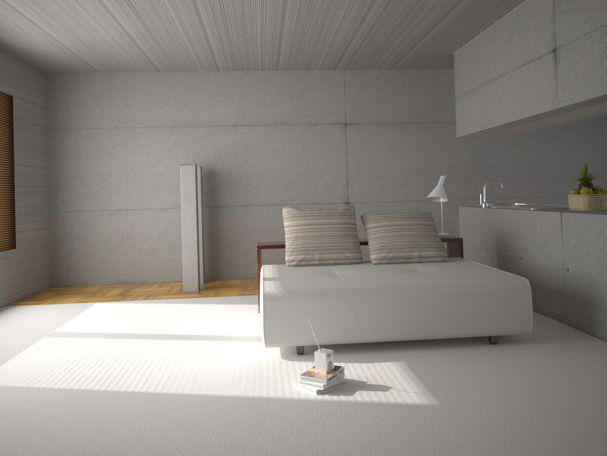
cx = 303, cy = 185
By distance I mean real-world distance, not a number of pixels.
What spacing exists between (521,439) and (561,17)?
145 inches

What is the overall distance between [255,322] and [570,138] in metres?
6.10

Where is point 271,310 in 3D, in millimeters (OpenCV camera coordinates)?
(-241, 941, 3977)

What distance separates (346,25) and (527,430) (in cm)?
453

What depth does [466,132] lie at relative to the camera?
6.95 meters

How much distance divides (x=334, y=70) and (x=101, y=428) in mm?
6282

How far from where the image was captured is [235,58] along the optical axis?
7.23 meters

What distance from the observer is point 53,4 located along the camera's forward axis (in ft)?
16.6

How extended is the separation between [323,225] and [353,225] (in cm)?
33

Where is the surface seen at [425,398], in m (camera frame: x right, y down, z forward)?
(0.73, 1.28, 3.15)

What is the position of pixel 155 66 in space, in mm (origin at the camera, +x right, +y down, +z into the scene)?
(-2125, -1718, 7527)

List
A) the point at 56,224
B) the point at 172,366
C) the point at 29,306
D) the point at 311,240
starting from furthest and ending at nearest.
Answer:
1. the point at 56,224
2. the point at 29,306
3. the point at 311,240
4. the point at 172,366

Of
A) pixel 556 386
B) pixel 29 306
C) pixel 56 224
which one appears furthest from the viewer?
pixel 56 224

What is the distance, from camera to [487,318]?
4.11 m

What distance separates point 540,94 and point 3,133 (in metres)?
6.48

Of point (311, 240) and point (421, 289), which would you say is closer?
point (421, 289)

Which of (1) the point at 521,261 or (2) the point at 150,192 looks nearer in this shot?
(1) the point at 521,261

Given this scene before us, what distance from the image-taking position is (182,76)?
25.9 ft

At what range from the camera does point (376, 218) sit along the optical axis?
220 inches

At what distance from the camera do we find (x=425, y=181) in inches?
322

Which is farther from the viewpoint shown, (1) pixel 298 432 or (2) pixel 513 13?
(2) pixel 513 13

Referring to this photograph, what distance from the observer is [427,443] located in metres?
2.59

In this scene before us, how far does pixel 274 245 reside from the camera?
5.58 metres
